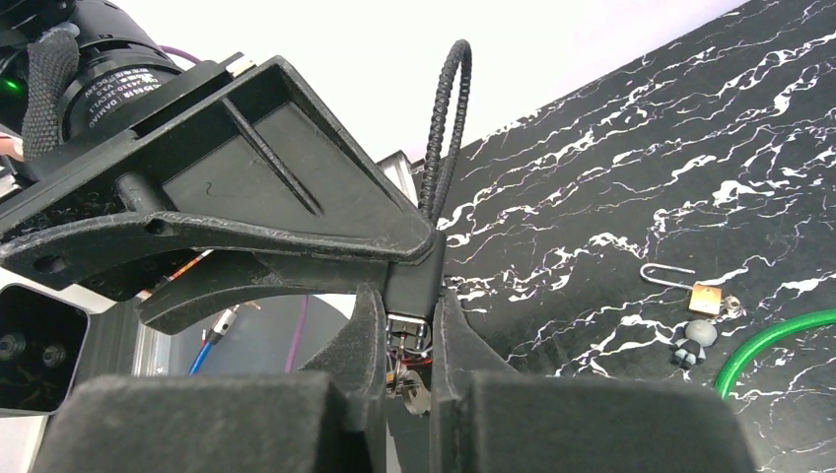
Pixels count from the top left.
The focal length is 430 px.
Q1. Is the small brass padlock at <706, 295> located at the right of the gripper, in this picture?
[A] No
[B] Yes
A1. [B]

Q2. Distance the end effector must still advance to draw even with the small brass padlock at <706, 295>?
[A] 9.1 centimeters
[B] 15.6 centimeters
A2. [B]

